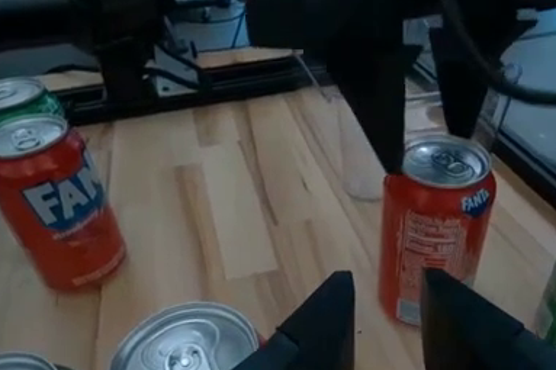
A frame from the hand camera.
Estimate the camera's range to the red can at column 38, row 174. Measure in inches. 11
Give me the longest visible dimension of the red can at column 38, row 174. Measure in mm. 124
